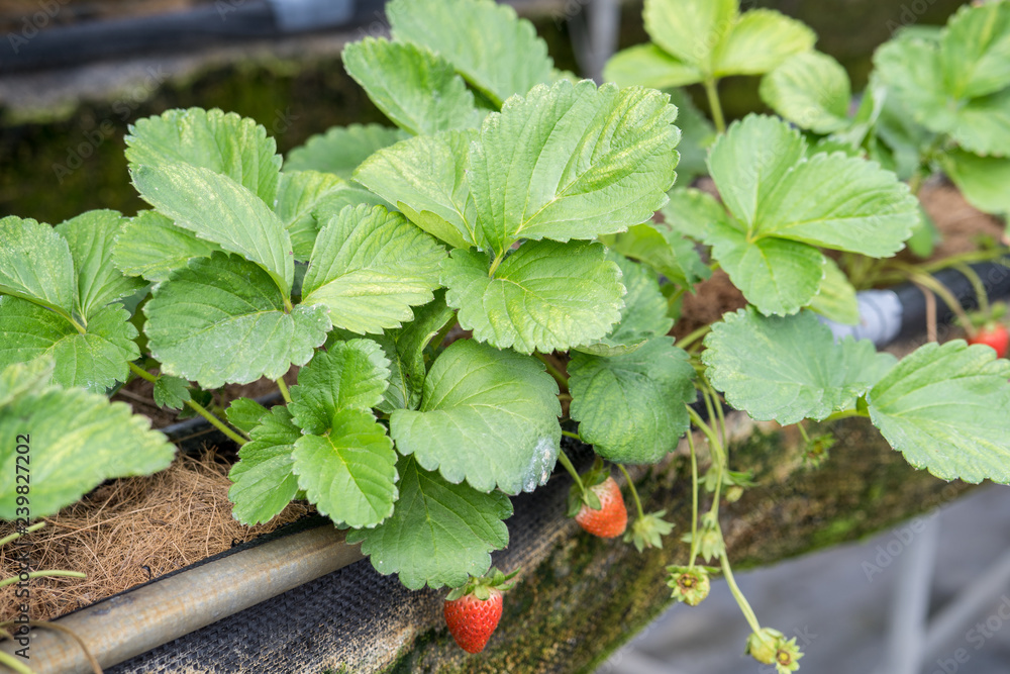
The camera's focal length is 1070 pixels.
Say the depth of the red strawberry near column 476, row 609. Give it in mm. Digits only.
447
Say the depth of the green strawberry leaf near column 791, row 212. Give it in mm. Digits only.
530
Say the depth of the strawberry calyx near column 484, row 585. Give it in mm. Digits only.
444
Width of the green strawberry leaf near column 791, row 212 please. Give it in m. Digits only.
0.125
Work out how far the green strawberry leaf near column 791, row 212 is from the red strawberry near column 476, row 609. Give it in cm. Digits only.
24.8
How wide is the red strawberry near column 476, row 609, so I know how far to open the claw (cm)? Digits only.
2.3
